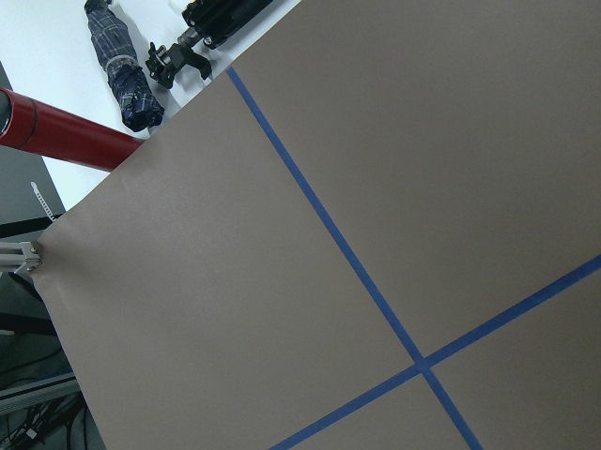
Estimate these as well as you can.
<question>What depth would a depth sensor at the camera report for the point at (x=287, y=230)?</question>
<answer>489 mm</answer>
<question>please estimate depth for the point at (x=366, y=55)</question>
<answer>470 mm</answer>
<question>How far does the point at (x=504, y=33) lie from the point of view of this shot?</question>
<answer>420 mm</answer>
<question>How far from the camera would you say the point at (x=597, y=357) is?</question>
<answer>374 mm</answer>
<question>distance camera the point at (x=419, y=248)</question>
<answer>435 mm</answer>
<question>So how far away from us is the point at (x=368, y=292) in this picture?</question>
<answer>450 mm</answer>
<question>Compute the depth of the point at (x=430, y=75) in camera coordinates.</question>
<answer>443 mm</answer>
